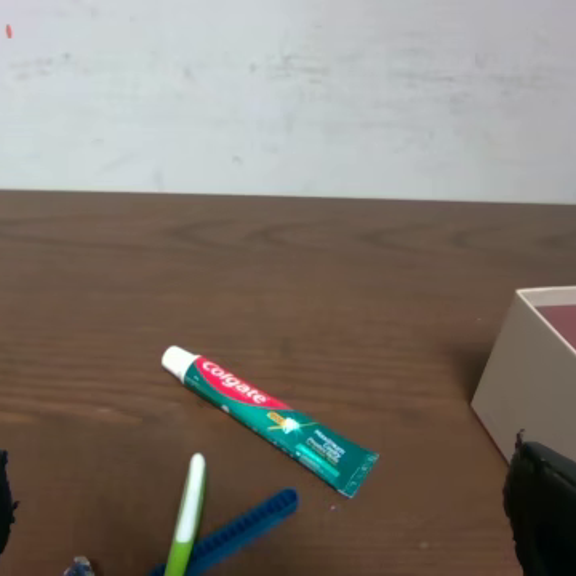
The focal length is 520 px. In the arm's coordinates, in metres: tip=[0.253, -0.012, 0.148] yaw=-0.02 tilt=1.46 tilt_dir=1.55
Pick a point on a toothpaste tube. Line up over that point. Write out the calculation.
Toothpaste tube: at (314, 445)
Spot straight below the gripper: below the picture
Gap right in the picture ≈ 0.047 m
Gap up in the picture ≈ 0.135 m
Picture right, in the arm's axes = (cos(yaw), sin(yaw)) = (cos(-0.02), sin(-0.02)) = (1.000, -0.020)
Picture up, in the arm's axes = (-sin(yaw), cos(yaw)) = (0.020, 1.000)
Move = gap right × picture right + gap up × picture up = 0.047 × (1.000, -0.020) + 0.135 × (0.020, 1.000) = (0.050, 0.134) m
Goal = tip + move = (0.253, -0.012) + (0.050, 0.134) = (0.303, 0.122) m
Distance to move = √(0.050² + 0.134²) = 0.143 m
Lined up to begin with (within 0.02 m)? 0.143 ≥ 0.02, so no
